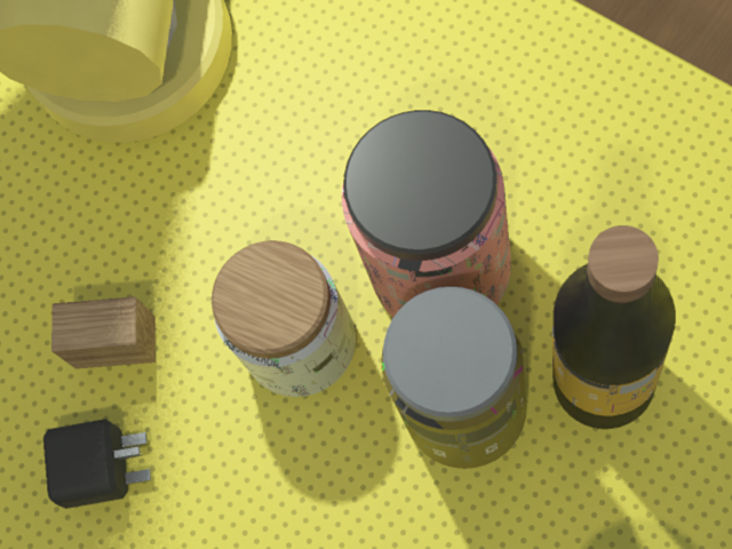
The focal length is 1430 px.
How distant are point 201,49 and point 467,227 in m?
0.260

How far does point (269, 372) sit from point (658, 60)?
1.037 feet

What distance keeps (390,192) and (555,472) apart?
207mm

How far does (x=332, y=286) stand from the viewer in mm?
781

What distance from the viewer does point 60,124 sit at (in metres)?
0.925

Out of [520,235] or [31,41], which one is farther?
[520,235]

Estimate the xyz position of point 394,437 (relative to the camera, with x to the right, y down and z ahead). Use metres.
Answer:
(0.016, 0.095, 0.838)

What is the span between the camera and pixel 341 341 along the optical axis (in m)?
0.808

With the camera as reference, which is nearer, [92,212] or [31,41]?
[31,41]

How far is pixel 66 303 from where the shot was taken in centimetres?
83.9

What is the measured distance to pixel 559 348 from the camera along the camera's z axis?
28.01 inches

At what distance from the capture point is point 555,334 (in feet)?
2.324

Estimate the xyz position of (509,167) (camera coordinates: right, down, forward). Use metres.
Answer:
(0.088, -0.066, 0.878)

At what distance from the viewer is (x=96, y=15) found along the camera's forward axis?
2.589 ft

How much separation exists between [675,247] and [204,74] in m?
0.306

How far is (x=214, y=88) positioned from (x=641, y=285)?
1.279ft

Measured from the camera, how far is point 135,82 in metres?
0.847

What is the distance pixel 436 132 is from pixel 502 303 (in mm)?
161

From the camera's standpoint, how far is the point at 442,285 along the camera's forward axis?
754 millimetres

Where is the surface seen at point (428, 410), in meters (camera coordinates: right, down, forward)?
(0.030, 0.066, 0.695)
